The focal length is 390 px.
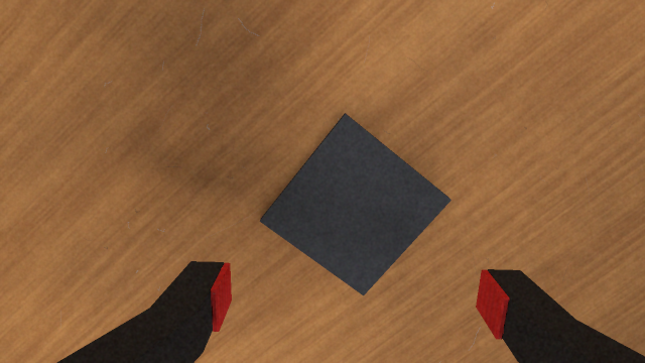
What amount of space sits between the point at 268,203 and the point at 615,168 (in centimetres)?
15.2

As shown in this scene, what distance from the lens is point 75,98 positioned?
0.526 feet

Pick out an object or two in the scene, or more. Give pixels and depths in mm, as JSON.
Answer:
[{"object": "tile", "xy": [355, 206], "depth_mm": 169}]

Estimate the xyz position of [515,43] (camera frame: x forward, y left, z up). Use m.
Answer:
(0.156, -0.077, 0.055)

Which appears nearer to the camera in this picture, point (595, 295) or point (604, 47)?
point (604, 47)

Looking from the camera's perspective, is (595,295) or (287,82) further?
(595,295)

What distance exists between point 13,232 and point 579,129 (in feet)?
0.825

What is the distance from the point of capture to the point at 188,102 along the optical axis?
161 millimetres

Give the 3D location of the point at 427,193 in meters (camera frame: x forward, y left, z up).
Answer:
(0.168, -0.045, -0.005)

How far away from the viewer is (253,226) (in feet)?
0.576

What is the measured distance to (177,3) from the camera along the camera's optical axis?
151mm

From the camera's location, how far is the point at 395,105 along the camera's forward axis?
0.162 meters

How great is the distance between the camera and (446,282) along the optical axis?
0.184m

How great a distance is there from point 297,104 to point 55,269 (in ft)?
0.443

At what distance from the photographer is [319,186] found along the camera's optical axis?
0.547 ft

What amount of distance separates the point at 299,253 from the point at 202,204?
49 mm

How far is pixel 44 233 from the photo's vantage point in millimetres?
175
